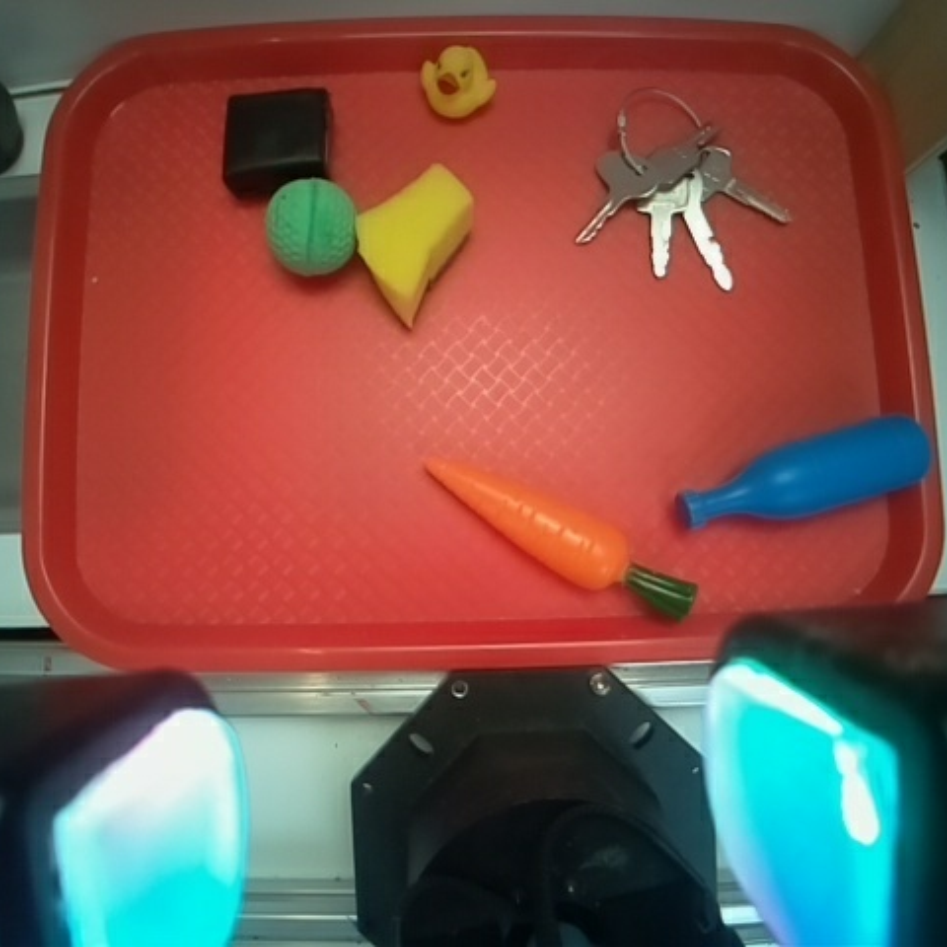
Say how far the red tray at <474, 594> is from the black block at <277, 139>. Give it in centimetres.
24.3 cm
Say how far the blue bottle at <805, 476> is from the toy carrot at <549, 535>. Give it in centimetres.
12.1 cm
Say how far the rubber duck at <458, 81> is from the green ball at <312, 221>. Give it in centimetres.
10.9 cm
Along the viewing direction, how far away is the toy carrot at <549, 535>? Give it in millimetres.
297 mm
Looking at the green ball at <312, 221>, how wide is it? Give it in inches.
1.6 in
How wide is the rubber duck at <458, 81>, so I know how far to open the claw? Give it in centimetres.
3.4 cm
